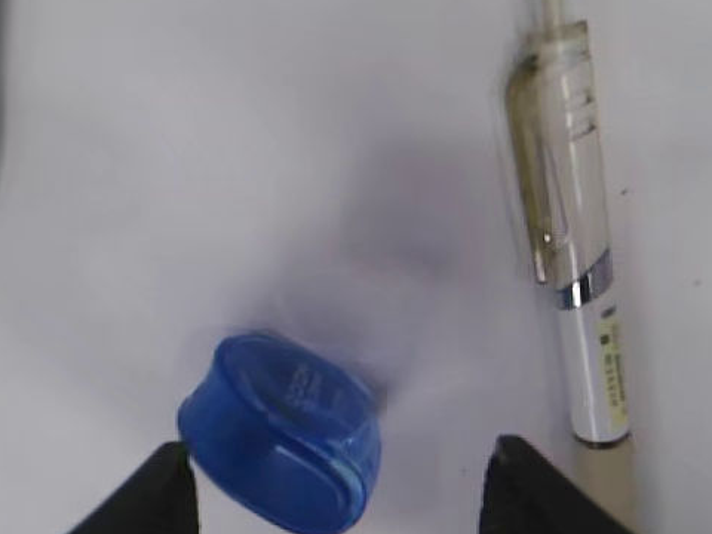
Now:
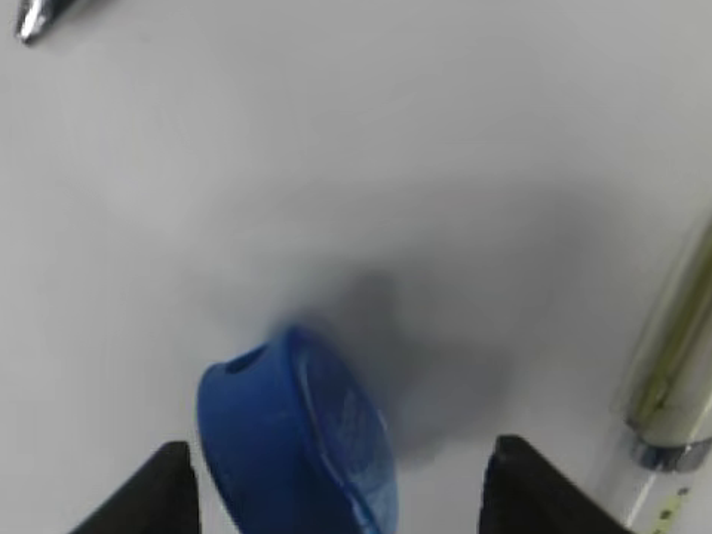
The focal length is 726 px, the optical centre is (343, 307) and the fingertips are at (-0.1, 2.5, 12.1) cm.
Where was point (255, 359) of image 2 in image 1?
[205, 384]
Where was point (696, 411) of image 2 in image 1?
[577, 242]
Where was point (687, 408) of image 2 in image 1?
[568, 243]
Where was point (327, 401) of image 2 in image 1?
[279, 382]
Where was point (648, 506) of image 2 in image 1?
[591, 340]
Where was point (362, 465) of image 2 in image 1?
[326, 420]
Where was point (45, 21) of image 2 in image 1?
out of view
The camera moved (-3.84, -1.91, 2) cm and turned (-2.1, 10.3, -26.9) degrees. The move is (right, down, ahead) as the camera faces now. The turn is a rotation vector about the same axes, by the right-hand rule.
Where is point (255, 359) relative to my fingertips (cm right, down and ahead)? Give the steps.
Same point in image 1: (205, 384)
Lens distortion: small
Corrected for the turn = (205, 384) rotated by (2.1, -10.3, 26.9) degrees = (53, 256)
Shift in x = 53 - 255 = -202 px
Pixels from centre = 53 - 343 = -290 px
Depth = (focal length × move right - pixels from centre × move ahead) / shift = (726 × (-3.84) - (-290) × 2) / (-202) = (-2787.84 - (-580)) / (-202) = -2207.84 / (-202) = 10.9 cm
Right of the camera = (x - centre x) × depth / focal length = (255 - 343) × 10.9 / 726 = -1.3 cm
Down from the camera = (y - centre y) × depth / focal length = (359 - 307) × 10.9 / 726 = 0.8 cm
Offset = (right, down, depth) - fingertips = (-1.3, 0.8, 10.9) - (-0.1, 2.5, 12.1) = (-1.2, -1.7, -1.2) cm
If I closed now, would that point be between the fingertips? no
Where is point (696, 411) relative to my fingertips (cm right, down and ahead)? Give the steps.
Same point in image 1: (577, 242)
Lens distortion: small
Corrected for the turn = (577, 242) rotated by (2.1, -10.3, 26.9) degrees = (454, 298)
Shift in x = 454 - 696 = -242 px
Pixels from centre = 454 - 343 = 111 px
Depth = (focal length × move right - pixels from centre × move ahead) / shift = (726 × (-3.84) - 111 × 2) / (-242) = (-2787.84 - 222) / (-242) = -3009.84 / (-242) = 12.4 cm
Right of the camera = (x - centre x) × depth / focal length = (696 - 343) × 12.4 / 726 = 6.0 cm
Down from the camera = (y - centre y) × depth / focal length = (411 - 307) × 12.4 / 726 = 1.8 cm
Offset = (right, down, depth) - fingertips = (6.0, 1.8, 12.4) - (-0.1, 2.5, 12.1) = (6.1, -0.7, 0.3) cm
If I closed now, would that point be between the fingertips? no
